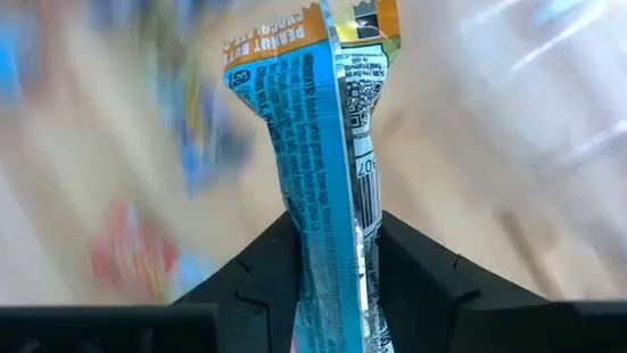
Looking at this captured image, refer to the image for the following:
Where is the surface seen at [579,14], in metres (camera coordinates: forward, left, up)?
(0.227, -0.165, 0.100)

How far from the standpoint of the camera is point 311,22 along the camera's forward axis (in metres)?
0.076

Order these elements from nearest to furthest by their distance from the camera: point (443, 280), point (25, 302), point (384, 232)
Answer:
point (443, 280) → point (384, 232) → point (25, 302)

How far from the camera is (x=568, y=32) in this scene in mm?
226

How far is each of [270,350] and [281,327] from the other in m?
0.011

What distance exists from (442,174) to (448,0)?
109 millimetres

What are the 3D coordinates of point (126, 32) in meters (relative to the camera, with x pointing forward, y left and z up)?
(0.226, 0.117, 0.090)

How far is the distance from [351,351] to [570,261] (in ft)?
0.640

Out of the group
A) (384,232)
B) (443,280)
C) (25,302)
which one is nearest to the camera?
(443,280)

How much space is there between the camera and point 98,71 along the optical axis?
0.739ft

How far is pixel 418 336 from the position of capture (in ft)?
0.239

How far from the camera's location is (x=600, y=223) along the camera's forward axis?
222 mm

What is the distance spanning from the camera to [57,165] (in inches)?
8.78

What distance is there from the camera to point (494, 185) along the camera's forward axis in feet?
0.730

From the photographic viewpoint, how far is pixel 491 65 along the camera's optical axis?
225mm

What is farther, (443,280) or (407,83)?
(407,83)

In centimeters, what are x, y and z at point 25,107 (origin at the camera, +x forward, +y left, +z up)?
(22.4, 17.9, 4.3)

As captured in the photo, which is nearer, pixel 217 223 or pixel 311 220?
pixel 311 220

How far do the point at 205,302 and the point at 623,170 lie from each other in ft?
0.861

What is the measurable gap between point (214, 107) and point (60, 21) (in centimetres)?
11.1

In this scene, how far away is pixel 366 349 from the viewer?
0.292 ft

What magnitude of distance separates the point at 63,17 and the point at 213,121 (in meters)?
0.114

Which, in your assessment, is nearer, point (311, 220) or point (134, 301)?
point (311, 220)
